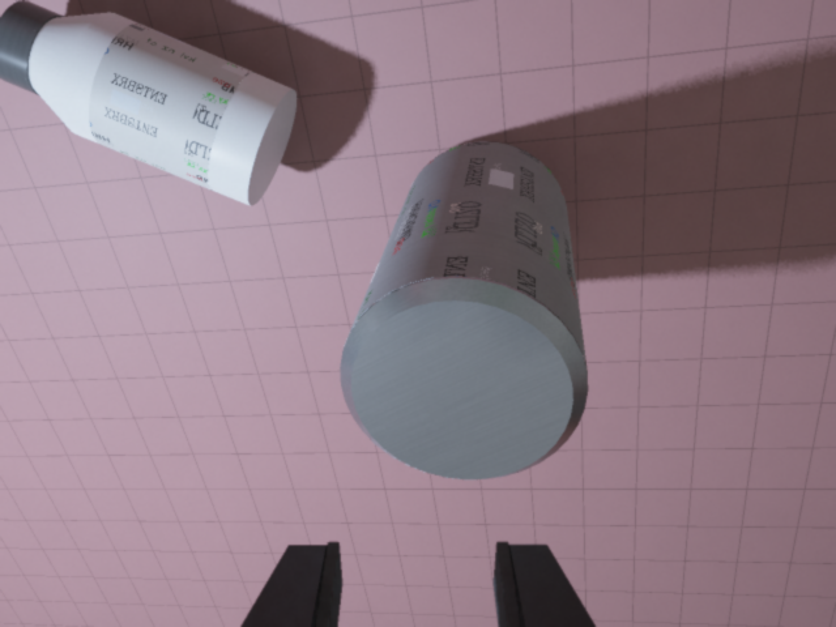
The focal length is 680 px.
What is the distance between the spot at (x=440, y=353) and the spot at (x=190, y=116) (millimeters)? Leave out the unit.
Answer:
128
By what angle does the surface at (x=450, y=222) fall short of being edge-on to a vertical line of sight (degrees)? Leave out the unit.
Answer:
0
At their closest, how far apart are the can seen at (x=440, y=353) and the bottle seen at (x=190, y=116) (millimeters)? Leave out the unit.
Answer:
53
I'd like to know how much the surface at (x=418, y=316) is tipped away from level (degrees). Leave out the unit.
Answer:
0
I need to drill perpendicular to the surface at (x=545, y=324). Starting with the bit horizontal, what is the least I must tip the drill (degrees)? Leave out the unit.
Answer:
46
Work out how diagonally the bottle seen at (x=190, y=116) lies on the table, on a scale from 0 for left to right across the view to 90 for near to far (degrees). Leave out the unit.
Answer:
21
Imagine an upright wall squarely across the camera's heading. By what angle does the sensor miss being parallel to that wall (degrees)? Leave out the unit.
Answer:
58
